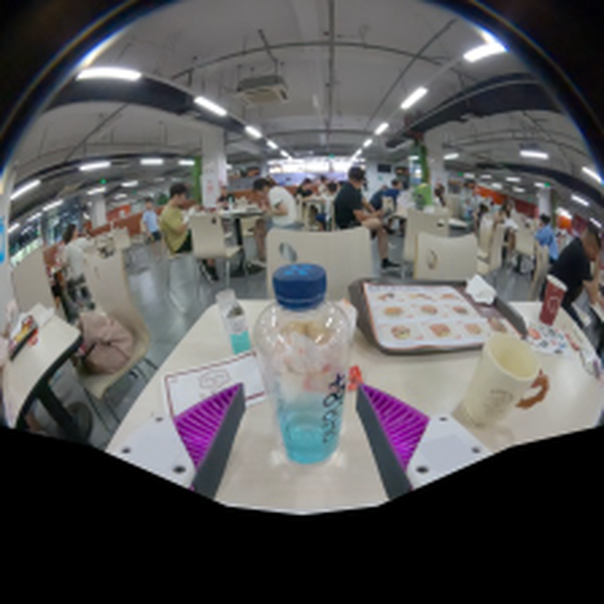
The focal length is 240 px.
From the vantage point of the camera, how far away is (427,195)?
2.087m

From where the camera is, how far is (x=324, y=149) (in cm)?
633.1

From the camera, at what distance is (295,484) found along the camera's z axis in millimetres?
186

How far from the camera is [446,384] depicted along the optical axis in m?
0.290

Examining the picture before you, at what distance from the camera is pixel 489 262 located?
4.965ft

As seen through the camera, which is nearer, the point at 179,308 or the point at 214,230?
the point at 214,230

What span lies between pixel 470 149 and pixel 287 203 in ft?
23.006

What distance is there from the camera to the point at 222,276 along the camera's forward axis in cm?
296.7

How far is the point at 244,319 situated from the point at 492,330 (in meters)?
0.500

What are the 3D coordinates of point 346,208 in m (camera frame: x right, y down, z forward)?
(0.464, -0.990, 2.384)

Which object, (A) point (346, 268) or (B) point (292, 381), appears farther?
(A) point (346, 268)

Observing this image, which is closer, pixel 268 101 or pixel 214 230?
pixel 214 230

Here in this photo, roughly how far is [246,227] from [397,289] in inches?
122.86

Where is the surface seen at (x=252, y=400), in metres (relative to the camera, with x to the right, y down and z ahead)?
(-0.069, 0.134, 0.292)

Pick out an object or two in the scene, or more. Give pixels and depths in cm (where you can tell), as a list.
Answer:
- pale paper cup [502, 384]
- tray [427, 319]: 43.7 cm
- small bottle [238, 330]: 36.9 cm
- white table [362, 457]: 21.1 cm
- clear plastic water bottle [306, 365]

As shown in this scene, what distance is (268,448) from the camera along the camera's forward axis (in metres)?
0.227

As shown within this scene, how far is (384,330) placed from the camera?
16.59 inches

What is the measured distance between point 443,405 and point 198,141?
26.441 feet
